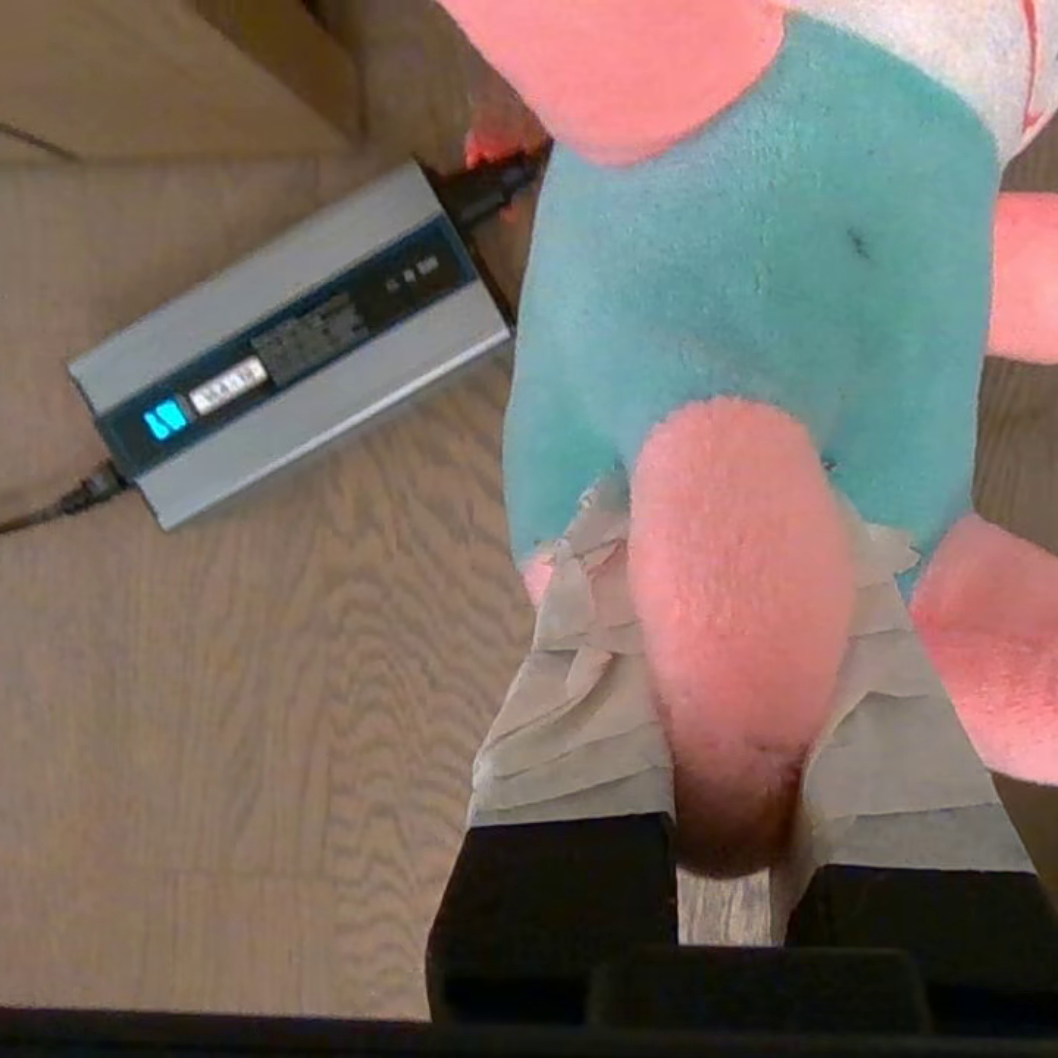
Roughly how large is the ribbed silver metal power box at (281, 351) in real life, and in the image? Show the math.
True size ≈ 22.1 cm
Edge pixels: (109, 448), (466, 248)
Size in the image = √((466 − 109)² + (448 − 248)²) = 409 px
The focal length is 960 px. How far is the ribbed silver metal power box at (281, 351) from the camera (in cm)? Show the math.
Depth = focal length × true size ÷ size in the image = 960 × 22.1 ÷ 409 = 51.9 cm
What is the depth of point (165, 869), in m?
0.611
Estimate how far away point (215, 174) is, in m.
0.543
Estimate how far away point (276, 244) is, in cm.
50.0
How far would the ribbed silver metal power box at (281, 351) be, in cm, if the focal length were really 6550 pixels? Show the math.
Depth = focal length × true size ÷ size in the image = 6550 × 22.1 ÷ 409 = 353.9 cm
